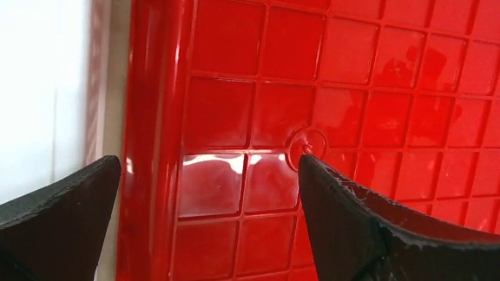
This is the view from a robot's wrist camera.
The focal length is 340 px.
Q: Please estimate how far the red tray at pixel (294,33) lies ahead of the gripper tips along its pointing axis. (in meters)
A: approximately 0.070 m
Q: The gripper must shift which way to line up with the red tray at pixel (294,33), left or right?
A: right
